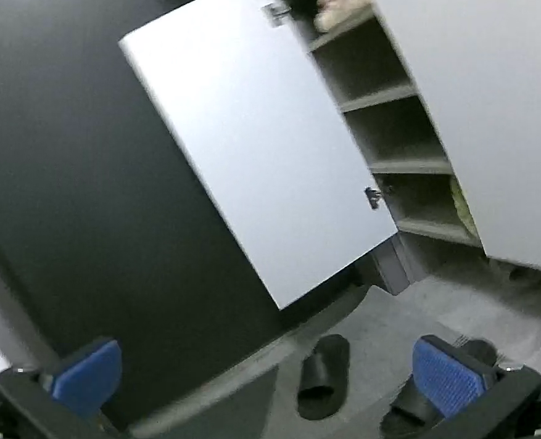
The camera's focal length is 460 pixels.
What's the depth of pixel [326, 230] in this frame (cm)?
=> 116.9 centimeters
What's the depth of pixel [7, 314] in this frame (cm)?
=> 101.4 centimeters
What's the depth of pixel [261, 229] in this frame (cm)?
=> 112.6 centimeters
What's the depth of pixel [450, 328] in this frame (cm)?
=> 100.4 centimeters
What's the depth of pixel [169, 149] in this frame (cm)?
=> 124.9 centimeters
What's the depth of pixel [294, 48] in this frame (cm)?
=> 109.1 centimeters
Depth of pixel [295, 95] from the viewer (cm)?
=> 110.7 centimeters
